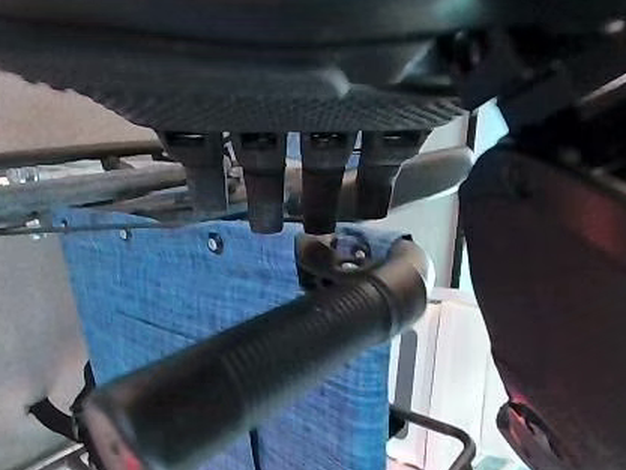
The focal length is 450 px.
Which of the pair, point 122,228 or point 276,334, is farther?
point 122,228

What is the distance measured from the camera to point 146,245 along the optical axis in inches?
14.22

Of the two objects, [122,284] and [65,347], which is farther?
[65,347]

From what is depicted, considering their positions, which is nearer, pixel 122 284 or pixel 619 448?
pixel 619 448

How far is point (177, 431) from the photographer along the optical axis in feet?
0.290

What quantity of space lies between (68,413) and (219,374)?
3.034 feet

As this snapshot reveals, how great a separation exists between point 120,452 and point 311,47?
3.14 inches

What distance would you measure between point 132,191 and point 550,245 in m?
0.384

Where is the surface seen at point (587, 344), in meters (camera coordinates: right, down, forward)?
(0.039, 0.016, 0.065)

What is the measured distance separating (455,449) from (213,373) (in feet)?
2.393

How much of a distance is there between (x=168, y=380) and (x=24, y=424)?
899 mm

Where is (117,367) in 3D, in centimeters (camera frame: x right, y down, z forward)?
(-19.4, 13.1, 43.4)

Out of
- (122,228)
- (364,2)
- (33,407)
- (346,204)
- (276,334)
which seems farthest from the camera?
(33,407)

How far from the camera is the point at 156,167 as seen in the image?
1.365 ft

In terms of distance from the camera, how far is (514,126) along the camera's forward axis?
6.5 cm

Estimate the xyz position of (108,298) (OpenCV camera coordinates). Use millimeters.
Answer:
(-193, 59, 418)

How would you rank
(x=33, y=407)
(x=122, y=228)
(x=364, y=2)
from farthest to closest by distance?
(x=33, y=407), (x=122, y=228), (x=364, y=2)

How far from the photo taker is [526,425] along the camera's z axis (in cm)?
8.2

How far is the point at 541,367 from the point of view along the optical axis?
0.074 metres

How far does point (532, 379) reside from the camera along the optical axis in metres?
0.077

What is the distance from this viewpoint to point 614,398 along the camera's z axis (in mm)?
64

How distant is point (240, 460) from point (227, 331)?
0.263 metres

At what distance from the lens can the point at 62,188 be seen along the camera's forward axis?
1.237 ft
